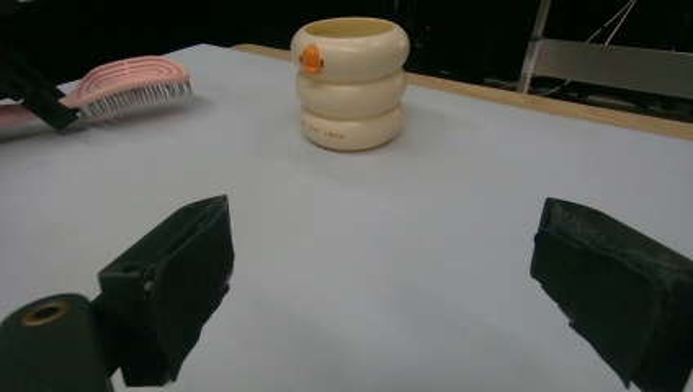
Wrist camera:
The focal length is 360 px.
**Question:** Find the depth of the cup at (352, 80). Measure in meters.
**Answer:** 0.285 meters

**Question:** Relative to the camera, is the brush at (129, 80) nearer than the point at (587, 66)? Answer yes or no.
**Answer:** yes

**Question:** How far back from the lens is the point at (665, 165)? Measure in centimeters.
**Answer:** 29.2 centimeters

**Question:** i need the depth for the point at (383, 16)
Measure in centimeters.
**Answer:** 145.3 centimeters

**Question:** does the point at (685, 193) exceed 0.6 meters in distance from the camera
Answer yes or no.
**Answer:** no

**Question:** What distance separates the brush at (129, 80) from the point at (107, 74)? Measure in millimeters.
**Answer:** 41 millimeters

